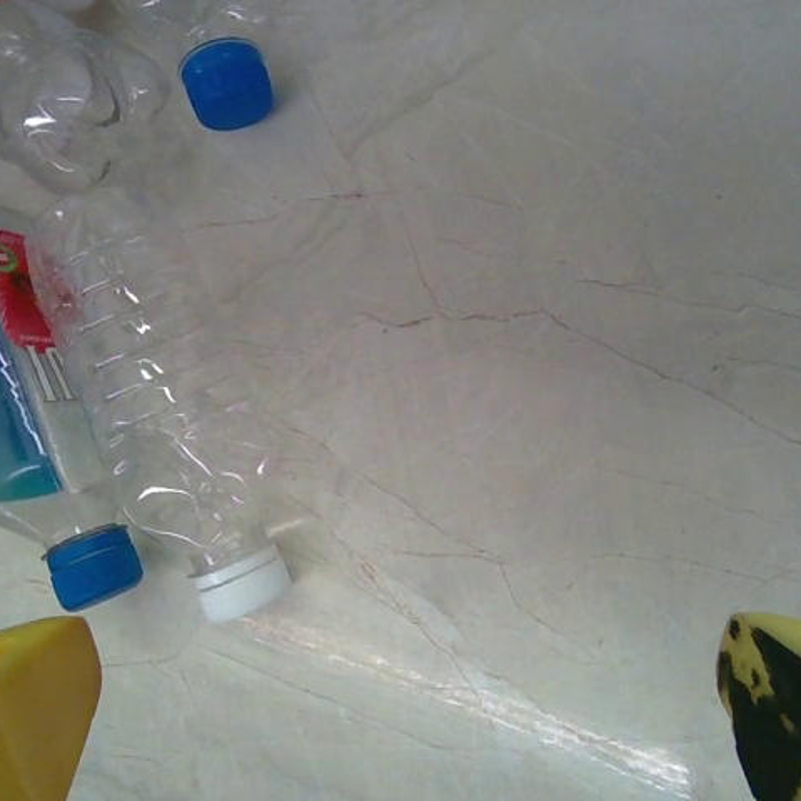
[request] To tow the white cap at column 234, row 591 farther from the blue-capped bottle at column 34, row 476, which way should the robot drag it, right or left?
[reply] Right.
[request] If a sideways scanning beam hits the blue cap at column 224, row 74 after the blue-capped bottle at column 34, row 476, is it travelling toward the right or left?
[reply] Right.
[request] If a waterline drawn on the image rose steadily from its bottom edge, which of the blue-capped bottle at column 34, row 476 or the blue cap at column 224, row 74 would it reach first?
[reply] The blue-capped bottle.
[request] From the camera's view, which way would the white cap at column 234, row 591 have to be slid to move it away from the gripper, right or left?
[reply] Left.
